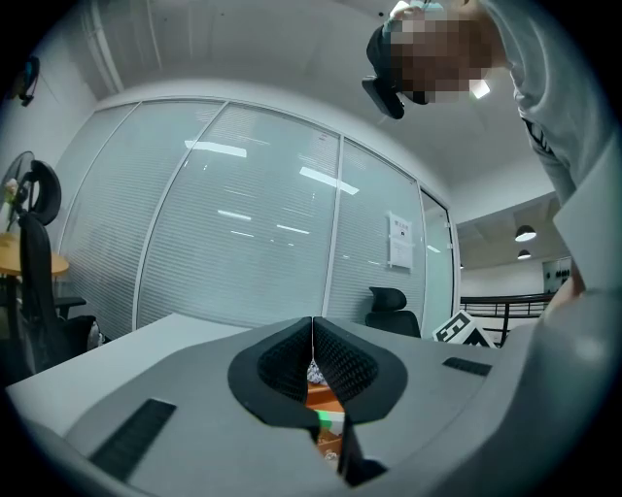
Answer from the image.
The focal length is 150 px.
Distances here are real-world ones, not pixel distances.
The spot at pixel (192, 317) and the spot at pixel (383, 172) are 2002mm apart.
The spot at pixel (251, 152) is at a depth of 924mm.
Relative to the camera, the spot at pixel (268, 122) sits at a depth of 1027mm.
The photo places the spot at pixel (192, 281) at a depth of 678mm.
The z-distance from the camera to the spot at pixel (299, 303) is 853mm.
The estimated depth of the spot at pixel (192, 317) from the camera is 637mm.
